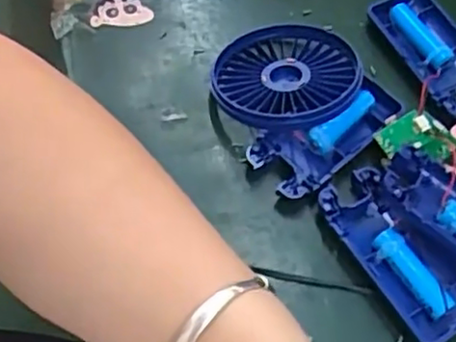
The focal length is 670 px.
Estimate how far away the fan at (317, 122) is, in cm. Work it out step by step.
Edges: (240, 36), (348, 162)
Real span ≈ 9.7 cm
Span in the image = √((348 − 240)² + (162 − 36)²) = 166 px
Depth = focal length × real span / span in the image = 670 × 9.7 / 166 = 39.2 cm
